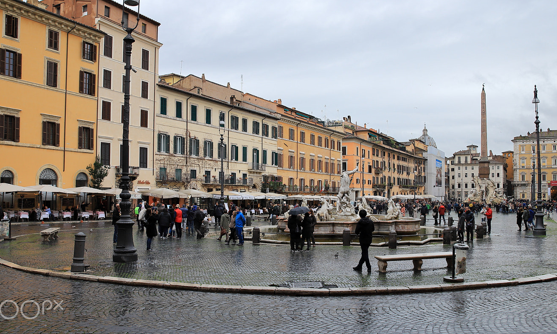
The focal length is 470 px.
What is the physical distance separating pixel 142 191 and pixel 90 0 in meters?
15.2

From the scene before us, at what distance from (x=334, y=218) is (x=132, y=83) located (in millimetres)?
23377

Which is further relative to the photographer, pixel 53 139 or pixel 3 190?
pixel 53 139

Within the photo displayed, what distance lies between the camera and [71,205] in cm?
3349

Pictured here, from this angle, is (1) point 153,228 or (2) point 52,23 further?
(2) point 52,23

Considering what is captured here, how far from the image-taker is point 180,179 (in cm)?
4108

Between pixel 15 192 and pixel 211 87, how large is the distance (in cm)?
2334

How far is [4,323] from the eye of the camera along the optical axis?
6.53 m

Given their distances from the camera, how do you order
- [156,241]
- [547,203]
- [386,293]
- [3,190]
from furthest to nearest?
1. [547,203]
2. [3,190]
3. [156,241]
4. [386,293]

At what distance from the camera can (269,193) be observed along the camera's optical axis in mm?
41408

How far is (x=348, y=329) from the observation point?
634 centimetres

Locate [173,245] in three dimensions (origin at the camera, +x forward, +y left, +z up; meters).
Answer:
(17.23, 3.78, -2.81)

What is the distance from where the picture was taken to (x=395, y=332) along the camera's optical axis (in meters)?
6.18

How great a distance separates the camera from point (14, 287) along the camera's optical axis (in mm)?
9055

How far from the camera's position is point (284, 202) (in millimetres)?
43614

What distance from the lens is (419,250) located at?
1549 cm

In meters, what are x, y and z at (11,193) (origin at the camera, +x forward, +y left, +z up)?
(30.45, 16.78, -1.68)

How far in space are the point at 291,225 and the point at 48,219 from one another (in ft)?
68.1

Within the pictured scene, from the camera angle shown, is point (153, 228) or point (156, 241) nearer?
point (153, 228)

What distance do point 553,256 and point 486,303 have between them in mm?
7225

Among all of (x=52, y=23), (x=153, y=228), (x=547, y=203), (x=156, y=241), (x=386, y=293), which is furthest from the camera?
(x=547, y=203)

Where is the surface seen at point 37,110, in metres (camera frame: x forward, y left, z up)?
(32.30, 16.09, 3.82)

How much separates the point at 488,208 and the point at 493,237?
2287 mm
